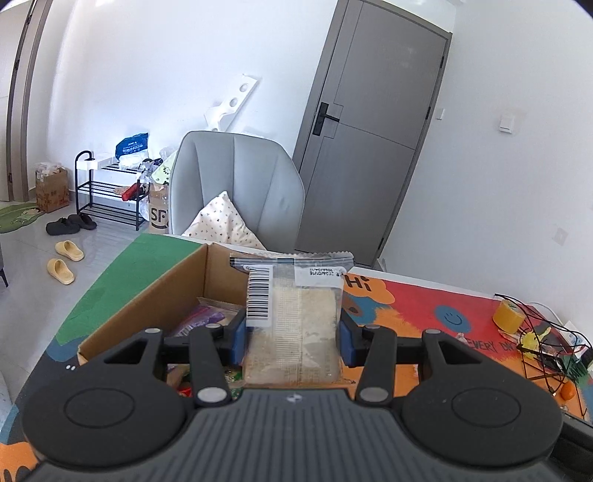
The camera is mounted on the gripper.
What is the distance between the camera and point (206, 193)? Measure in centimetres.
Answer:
81.0 cm.
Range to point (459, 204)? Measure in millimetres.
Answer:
1292 mm.
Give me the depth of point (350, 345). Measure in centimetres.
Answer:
10.5 cm.
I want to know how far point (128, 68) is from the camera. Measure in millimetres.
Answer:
1427 mm.
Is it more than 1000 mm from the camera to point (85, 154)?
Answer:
Yes.
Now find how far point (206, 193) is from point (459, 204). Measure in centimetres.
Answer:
126.9 cm.
